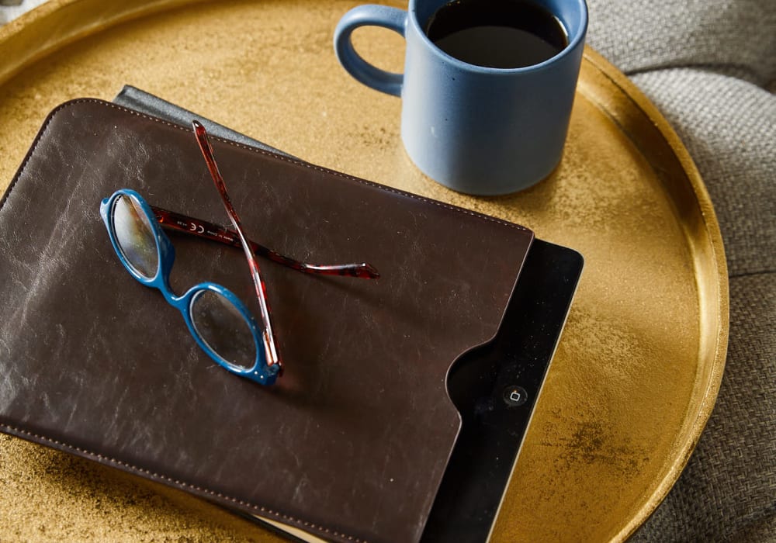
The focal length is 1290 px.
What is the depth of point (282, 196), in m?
0.72
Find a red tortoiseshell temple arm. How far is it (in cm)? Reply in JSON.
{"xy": [245, 247], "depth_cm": 68.4}
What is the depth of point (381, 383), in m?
0.66
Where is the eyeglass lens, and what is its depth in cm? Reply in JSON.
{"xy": [135, 236], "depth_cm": 68.2}
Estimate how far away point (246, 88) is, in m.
0.85
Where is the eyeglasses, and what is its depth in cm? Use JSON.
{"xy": [207, 298], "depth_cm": 65.8}
